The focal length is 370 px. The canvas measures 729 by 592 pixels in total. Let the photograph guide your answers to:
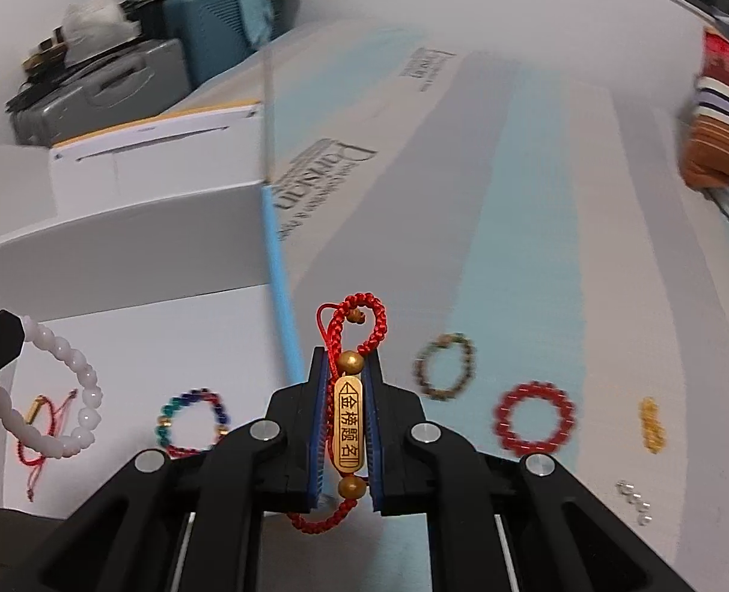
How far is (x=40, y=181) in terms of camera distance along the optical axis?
35.3cm

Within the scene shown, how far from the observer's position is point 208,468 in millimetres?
65

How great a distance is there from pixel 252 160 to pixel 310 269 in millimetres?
208

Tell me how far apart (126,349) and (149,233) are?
11.9cm

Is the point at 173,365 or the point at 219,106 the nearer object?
the point at 173,365

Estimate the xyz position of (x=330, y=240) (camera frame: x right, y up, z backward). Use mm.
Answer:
(-37, 61, -406)

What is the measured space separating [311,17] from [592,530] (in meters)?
1.40

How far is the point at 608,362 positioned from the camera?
316mm

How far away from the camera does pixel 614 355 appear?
322mm

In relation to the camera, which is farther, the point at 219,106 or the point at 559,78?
the point at 559,78

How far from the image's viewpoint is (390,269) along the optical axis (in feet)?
1.26

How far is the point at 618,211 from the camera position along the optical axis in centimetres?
49.4

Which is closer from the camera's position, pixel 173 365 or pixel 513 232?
pixel 173 365

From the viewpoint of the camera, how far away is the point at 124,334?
31.0cm

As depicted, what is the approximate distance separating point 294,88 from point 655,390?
82.5 centimetres

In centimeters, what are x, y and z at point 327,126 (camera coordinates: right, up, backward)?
(-6.4, 29.5, -59.7)

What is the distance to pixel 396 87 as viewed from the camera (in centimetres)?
73.1
